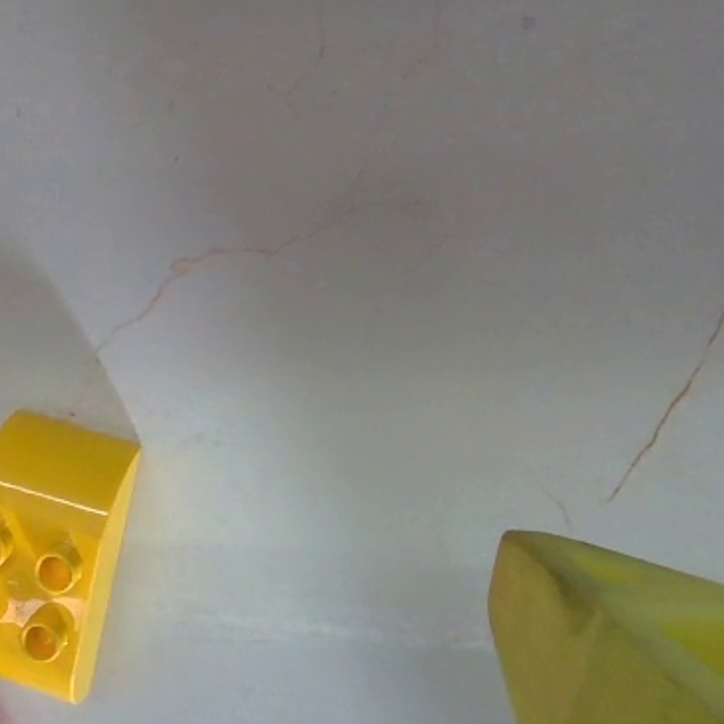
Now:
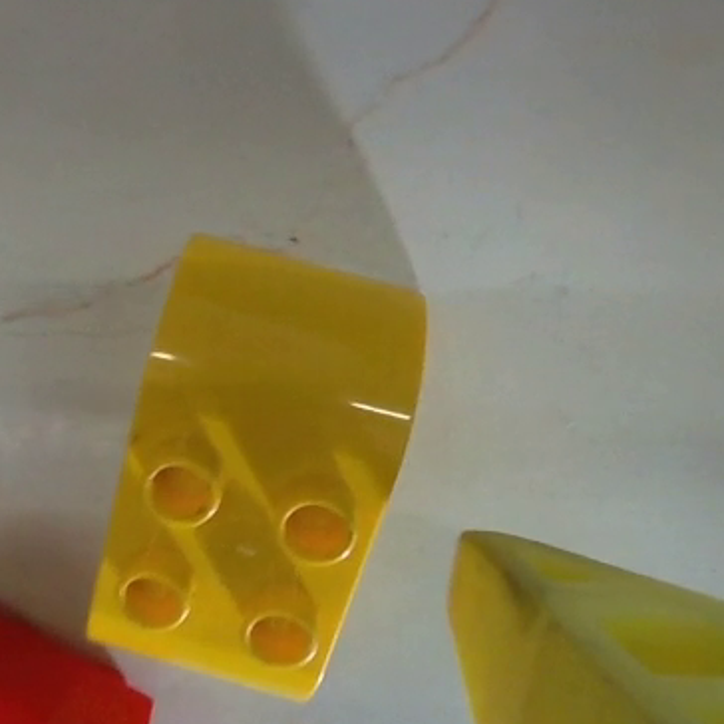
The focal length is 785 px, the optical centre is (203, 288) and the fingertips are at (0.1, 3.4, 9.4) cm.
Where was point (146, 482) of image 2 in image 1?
out of view
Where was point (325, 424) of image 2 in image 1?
[65, 515]
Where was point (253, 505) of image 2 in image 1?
[27, 559]
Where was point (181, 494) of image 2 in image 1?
out of view
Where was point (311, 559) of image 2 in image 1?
[52, 589]
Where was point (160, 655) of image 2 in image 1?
out of view
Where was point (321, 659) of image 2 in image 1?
[69, 660]
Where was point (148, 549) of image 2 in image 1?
out of view
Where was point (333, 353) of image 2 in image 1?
[73, 476]
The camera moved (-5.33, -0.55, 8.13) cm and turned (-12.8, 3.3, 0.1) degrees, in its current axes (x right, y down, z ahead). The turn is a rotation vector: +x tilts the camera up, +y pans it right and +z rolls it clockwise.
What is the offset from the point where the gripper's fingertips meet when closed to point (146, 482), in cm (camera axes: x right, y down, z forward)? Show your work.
Same point in image 1: out of view, so can't triangulate
Estimated depth ≈ 9.1 cm
Right of the camera = (x - centre x) * depth / focal length = (146 - 203) * 9.1 / 785 = -0.7 cm
Down from the camera = (y - centre y) * depth / focal length = (482 - 288) * 9.1 / 785 = 2.2 cm
From the fingertips = (right, down, depth) - fingertips = (-0.7, 2.2, 9.1) - (0.1, 3.4, 9.4) = (-0.8, -1.2, -0.3) cm
Would the fingertips close on that exact spot? maybe
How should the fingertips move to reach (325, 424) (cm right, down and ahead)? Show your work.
Same point in image 1: (65, 515)
Lens distortion: small
Corrected for the turn = (65, 515) rotated by (12.8, -3.3, -0.1) degrees = (24, 335)
Parallax in x = 24 - 325 = -301 px
Pixels from centre = 24 - 203 = -179 px
Depth = (focal length * move right - pixels from centre * move ahead) / parallax = (785 * (-5.33) - (-179) * 8.13) / (-301) = (-4184.05 - (-1455.27)) / (-301) = -2728.78 / (-301) = 9.1 cm
Right of the camera = (x - centre x) * depth / focal length = (325 - 203) * 9.1 / 785 = 1.4 cm
Down from the camera = (y - centre y) * depth / focal length = (424 - 288) * 9.1 / 785 = 1.6 cm
From the fingertips = (right, down, depth) - fingertips = (1.4, 1.6, 9.1) - (0.1, 3.4, 9.4) = (1.3, -1.8, -0.3) cm
Would the fingertips close on that exact spot? maybe
